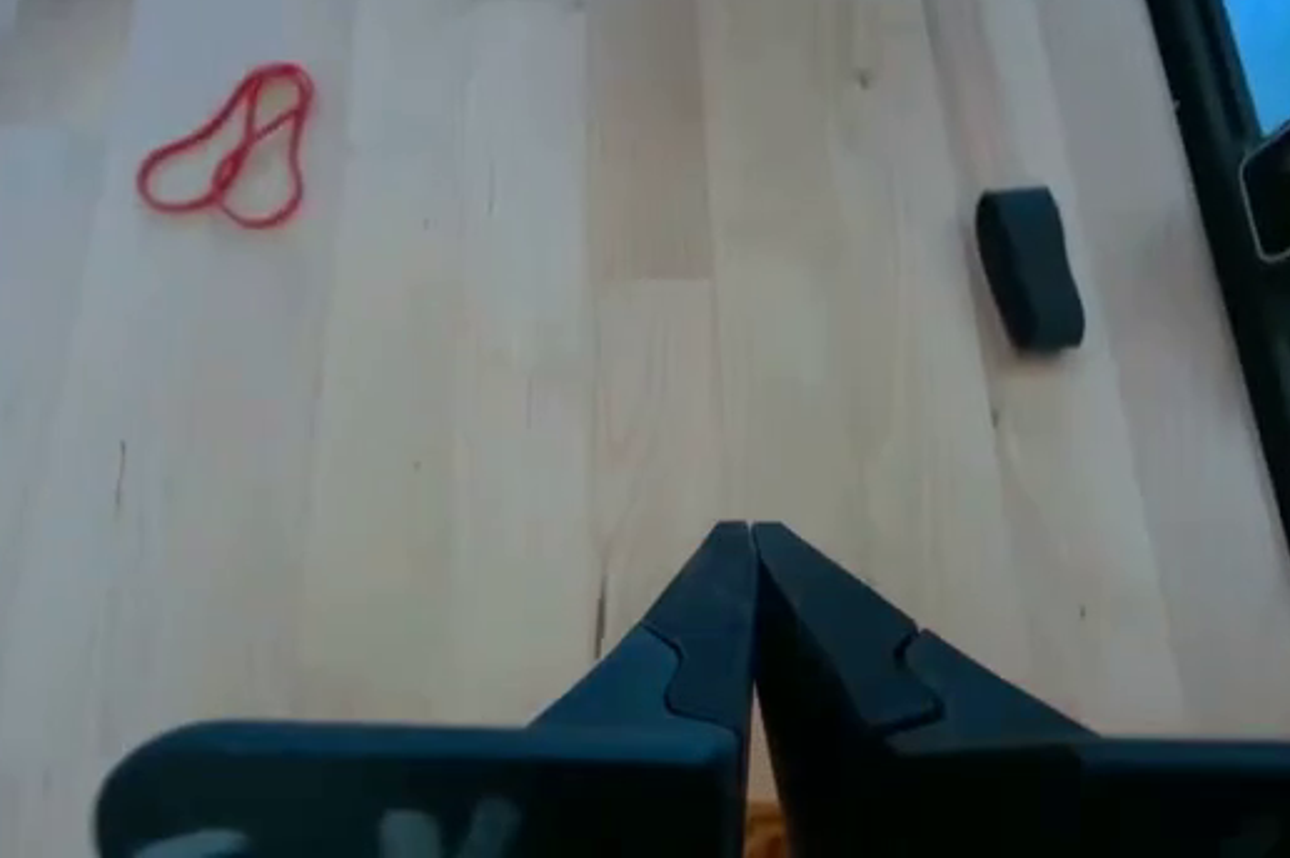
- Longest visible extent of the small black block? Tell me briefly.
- Roughly 59 mm.
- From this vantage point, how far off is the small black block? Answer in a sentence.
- The small black block sits about 280 mm away.
